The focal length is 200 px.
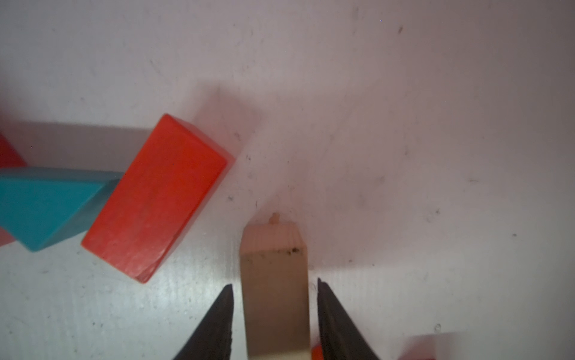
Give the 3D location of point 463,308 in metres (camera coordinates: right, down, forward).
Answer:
(0.124, 0.081, 0.135)

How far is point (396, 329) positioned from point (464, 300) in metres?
0.051

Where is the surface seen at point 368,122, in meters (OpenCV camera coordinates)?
(0.051, -0.030, 0.114)

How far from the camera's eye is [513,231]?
13.1 cm

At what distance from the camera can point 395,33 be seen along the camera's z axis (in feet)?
0.361

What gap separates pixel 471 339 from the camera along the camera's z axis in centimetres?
13.9

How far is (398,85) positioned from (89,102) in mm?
160

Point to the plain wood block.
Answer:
(273, 264)

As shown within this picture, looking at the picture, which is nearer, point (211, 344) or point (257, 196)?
point (211, 344)

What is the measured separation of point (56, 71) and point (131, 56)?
0.035 m

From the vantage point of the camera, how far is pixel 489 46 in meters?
0.116

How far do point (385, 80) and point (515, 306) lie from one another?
0.559 ft

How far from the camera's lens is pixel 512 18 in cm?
11.5

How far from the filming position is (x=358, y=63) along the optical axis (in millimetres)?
110

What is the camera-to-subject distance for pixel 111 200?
0.077 m

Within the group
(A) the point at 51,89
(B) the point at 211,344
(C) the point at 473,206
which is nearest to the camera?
(B) the point at 211,344

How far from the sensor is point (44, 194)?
0.075 m
